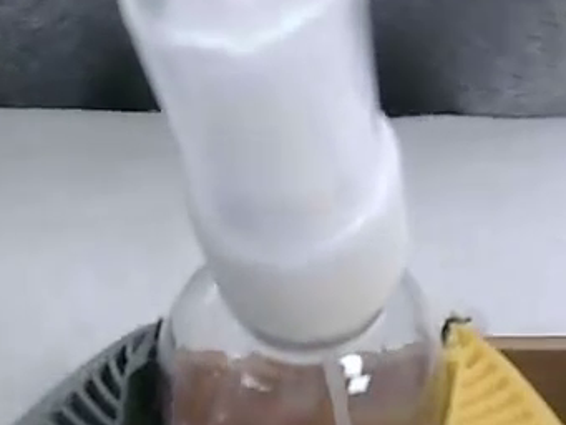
Point (x=417, y=409) — depth? A rough figure will do. Answer: Depth: 12 centimetres.
Point (x=430, y=92) — depth? A rough figure will do. Answer: Depth: 36 centimetres.
Point (x=448, y=256) — depth? A rough figure will do. Answer: Depth: 28 centimetres.
Point (x=287, y=412) — depth? A rough figure will do. Answer: Depth: 11 centimetres.
Point (x=487, y=42) — depth? A rough figure will do. Answer: Depth: 34 centimetres.
Point (x=254, y=367) — depth? A rough figure will do. Answer: Depth: 11 centimetres.
